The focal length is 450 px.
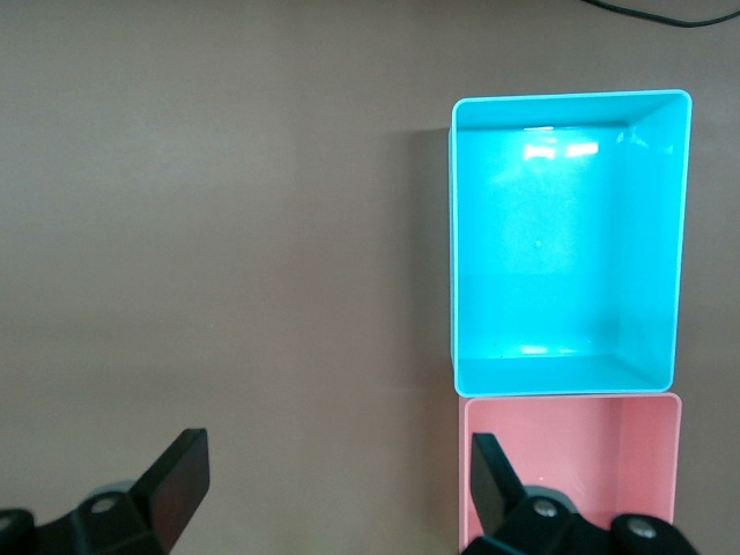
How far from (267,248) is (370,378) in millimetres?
219

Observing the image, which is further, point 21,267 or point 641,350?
point 21,267

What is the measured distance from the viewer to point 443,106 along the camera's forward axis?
1.795ft

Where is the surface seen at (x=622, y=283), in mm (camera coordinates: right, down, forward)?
(315, 6, 561)

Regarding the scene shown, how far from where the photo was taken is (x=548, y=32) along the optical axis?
1.741ft

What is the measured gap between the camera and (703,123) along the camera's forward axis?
53.8 centimetres

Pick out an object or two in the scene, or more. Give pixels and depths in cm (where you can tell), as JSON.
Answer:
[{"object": "pink bin", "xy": [567, 399]}, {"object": "blue bin", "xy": [454, 243], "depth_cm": 46.5}]

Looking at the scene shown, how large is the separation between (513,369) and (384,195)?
26.9cm

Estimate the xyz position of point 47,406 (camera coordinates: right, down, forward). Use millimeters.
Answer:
(-456, 178, 622)

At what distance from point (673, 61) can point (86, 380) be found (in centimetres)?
86.1

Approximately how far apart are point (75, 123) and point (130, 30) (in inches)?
5.33

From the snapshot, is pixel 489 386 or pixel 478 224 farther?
pixel 478 224

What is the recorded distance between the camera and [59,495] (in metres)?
0.64

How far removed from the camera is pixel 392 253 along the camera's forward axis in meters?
0.57

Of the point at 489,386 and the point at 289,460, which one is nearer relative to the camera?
the point at 489,386

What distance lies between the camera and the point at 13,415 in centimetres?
62.6

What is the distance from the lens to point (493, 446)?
0.441 feet

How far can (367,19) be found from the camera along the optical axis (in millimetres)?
536
